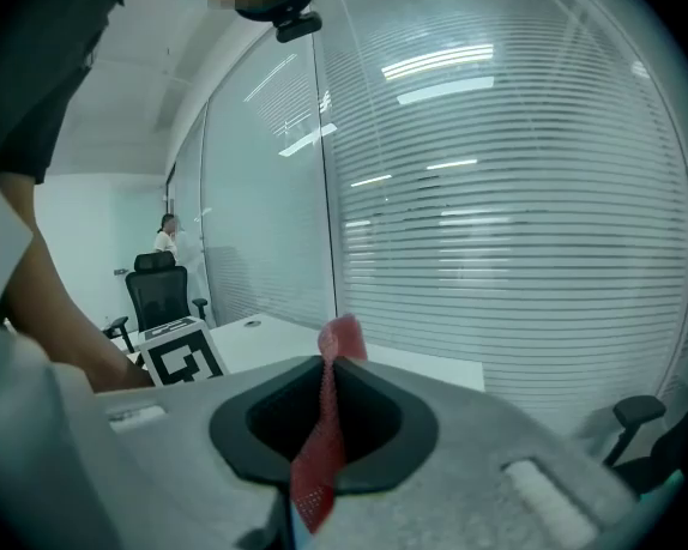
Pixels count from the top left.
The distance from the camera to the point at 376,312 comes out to 488mm.
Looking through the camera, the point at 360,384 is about 80mm away.
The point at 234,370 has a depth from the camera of 350mm.
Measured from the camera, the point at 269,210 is 639mm away.
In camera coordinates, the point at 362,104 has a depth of 389mm.
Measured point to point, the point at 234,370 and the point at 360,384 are 411mm apart.
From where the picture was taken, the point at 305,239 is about 570mm away.
